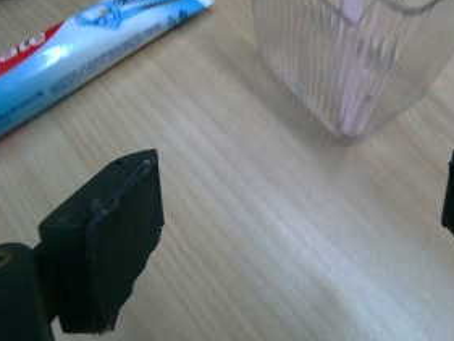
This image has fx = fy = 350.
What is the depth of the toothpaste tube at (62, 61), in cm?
20.8
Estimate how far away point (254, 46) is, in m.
0.254
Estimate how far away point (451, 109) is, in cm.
22.9
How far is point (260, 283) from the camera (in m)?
0.177
